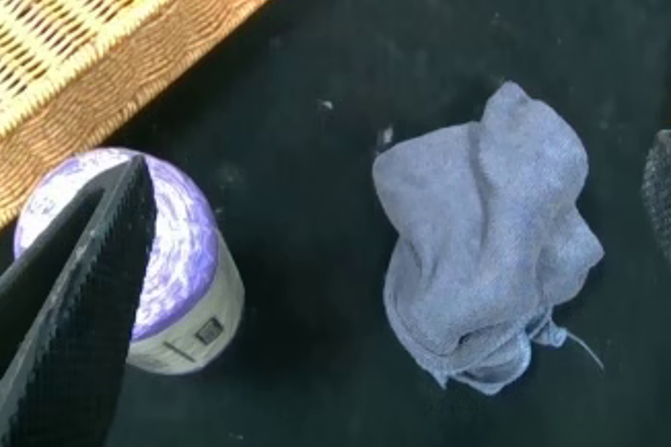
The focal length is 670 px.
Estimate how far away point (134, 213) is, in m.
0.108
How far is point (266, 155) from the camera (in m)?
0.334
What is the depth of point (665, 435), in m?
0.303
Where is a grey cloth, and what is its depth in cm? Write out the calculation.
Position in the image: (478, 184)
Edges: (429, 134), (547, 344)
Span in the image = √((547 - 429)² + (344 - 134)²) = 241 px
True span ≈ 11.3 cm
Depth = focal length · true span / span in the image = 670 · 11.3 / 241 = 31.4 cm
